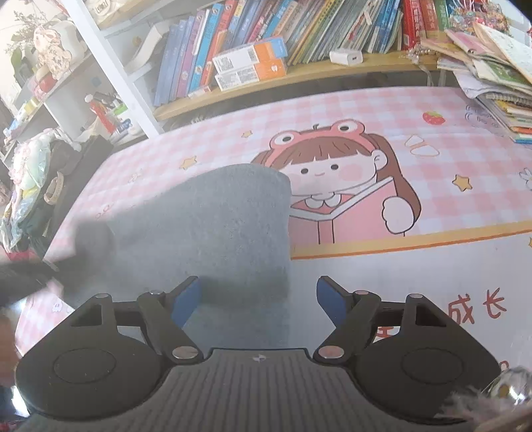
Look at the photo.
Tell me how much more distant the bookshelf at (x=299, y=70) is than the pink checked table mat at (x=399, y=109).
It's 11.5 cm farther away.
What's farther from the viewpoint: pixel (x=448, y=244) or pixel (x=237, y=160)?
Pixel (x=237, y=160) lies farther out.
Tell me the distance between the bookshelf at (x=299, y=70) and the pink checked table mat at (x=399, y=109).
Just about 22.0 cm.
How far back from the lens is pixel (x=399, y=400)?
Around 3.7 cm.
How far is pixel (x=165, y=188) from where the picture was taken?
Somewhere near 37.9 cm.
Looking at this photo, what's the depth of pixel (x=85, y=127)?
Pixel (x=85, y=127) sits about 70.2 cm away.
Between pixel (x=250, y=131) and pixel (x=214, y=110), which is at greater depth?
Pixel (x=214, y=110), I'd say.
